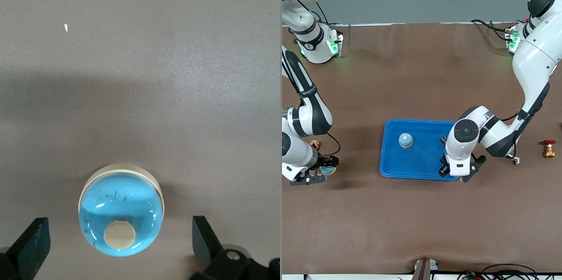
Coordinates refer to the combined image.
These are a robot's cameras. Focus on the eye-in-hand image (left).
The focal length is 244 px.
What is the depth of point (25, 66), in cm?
17.0
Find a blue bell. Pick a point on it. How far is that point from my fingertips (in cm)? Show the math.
Where the fingertips would meet: pixel (120, 221), depth ≈ 16.4 cm
Blue bell: pixel (121, 216), depth ≈ 15.4 cm
Ahead = object depth − fingertip depth = 15.4 − 16.4 = -1.0 cm
Right of the fingertips ≈ 0.1 cm
Down from the fingertips ≈ -0.7 cm
Distance = √(ahead² + right² + down²) = √((-1.0)² + 0.1² + (-0.7)²) = 1.2 cm
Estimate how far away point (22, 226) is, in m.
0.192
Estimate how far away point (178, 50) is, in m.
0.171
